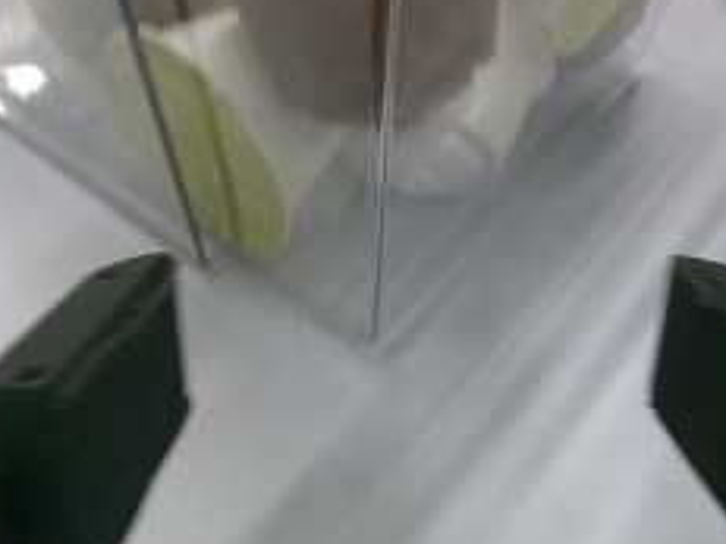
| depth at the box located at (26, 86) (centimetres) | 20.6 |
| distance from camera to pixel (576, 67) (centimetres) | 19.6 |
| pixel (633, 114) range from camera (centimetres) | 20.9 |
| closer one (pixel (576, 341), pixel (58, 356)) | pixel (58, 356) |
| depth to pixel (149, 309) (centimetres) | 9.1 |
